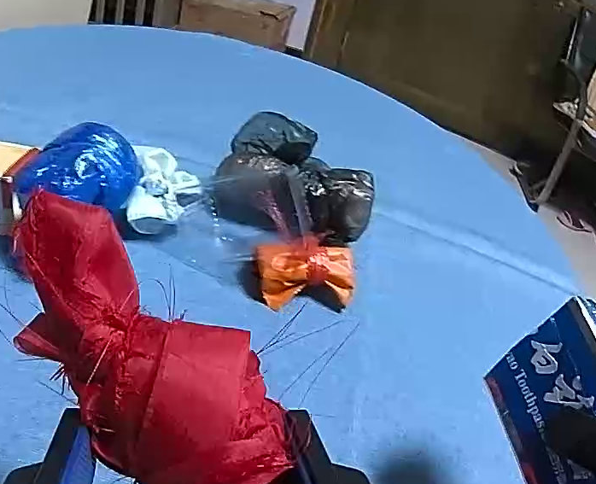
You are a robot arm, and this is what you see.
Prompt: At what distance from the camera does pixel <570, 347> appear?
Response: ~195 mm

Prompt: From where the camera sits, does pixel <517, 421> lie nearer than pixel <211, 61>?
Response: yes

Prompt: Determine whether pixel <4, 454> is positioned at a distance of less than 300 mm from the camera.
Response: yes

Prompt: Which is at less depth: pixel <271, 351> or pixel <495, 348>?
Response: pixel <271, 351>

